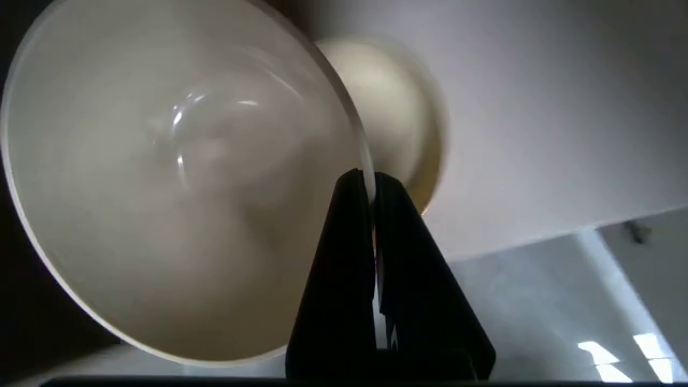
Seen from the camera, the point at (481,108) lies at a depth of 21.7 cm.
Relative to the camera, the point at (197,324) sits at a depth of 16.4 cm.
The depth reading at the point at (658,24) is 19.2 cm.
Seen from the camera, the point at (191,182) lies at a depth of 19.0 cm.
